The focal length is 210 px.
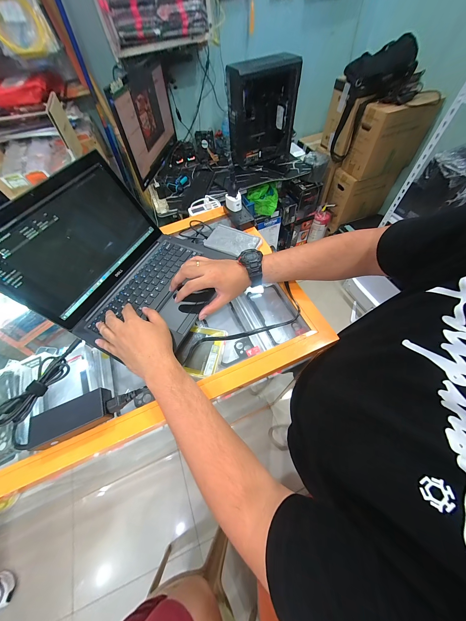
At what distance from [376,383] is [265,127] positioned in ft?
5.789

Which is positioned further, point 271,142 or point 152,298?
point 271,142

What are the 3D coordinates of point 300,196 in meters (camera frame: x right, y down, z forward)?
(0.485, -0.826, 1.510)

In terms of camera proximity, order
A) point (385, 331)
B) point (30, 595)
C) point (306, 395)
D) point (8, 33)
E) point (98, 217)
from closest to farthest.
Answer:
point (385, 331) < point (306, 395) < point (98, 217) < point (8, 33) < point (30, 595)

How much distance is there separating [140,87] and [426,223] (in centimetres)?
146.5

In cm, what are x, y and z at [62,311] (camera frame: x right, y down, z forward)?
(-32.1, 0.2, 39.4)

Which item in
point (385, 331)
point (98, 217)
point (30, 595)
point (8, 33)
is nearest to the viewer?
point (385, 331)

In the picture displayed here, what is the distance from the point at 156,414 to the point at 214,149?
1.757 meters

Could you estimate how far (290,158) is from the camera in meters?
1.458

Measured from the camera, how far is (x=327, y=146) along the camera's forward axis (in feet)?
5.066

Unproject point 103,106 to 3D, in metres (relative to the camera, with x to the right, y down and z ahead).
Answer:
(-0.689, -1.082, 1.108)

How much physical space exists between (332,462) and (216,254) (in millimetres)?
424

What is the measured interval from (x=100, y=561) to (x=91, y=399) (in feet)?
4.591

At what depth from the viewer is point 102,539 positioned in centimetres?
109.1

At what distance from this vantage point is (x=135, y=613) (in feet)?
1.763

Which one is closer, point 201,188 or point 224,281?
point 224,281

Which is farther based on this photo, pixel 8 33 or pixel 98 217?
pixel 8 33

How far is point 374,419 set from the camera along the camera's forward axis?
22.1 centimetres

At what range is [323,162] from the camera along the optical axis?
55.30 inches

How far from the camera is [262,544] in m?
0.212

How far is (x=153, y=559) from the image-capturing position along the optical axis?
41.86 inches

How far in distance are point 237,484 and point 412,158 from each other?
2032mm

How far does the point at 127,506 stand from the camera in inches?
45.71
